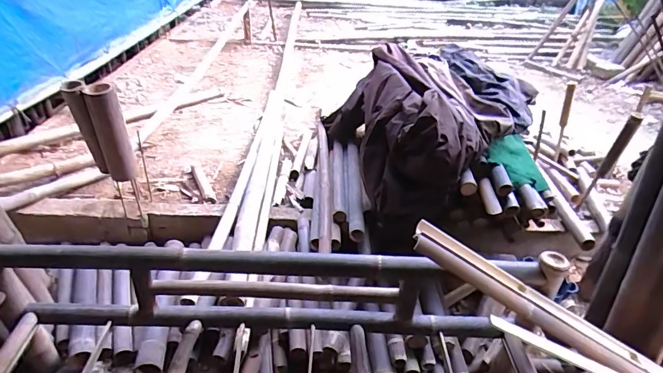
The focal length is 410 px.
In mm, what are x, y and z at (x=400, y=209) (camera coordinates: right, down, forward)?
(278, 93, 1676)

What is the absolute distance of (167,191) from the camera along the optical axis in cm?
204.8

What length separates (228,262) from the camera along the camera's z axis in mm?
1180

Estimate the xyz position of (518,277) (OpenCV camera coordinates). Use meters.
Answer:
(0.559, 0.273, 1.238)

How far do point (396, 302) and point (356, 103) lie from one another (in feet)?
4.028

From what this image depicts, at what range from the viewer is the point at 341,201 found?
186.1 centimetres

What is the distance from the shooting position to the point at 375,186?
1.744 meters

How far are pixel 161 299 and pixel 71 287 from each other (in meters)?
0.622

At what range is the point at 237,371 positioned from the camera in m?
1.221

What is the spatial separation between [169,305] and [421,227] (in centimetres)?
84.7

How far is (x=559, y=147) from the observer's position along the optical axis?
233.3 cm

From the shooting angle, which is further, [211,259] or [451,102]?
[451,102]

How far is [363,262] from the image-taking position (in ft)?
3.905

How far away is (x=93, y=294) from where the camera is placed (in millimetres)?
1707

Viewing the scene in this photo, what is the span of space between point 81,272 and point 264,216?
0.772 meters

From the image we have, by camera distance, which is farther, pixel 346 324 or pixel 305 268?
pixel 346 324

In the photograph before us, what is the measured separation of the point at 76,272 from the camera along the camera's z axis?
67.06 inches

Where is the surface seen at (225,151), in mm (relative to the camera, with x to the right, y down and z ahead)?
(-608, -200, 2383)

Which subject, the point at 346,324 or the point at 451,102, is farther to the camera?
the point at 451,102

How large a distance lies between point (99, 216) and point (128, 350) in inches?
25.75

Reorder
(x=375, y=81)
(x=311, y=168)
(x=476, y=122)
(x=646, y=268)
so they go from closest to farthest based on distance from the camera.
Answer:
(x=646, y=268), (x=476, y=122), (x=375, y=81), (x=311, y=168)

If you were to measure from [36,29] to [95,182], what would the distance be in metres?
0.862

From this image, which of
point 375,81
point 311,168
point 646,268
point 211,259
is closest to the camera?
point 211,259
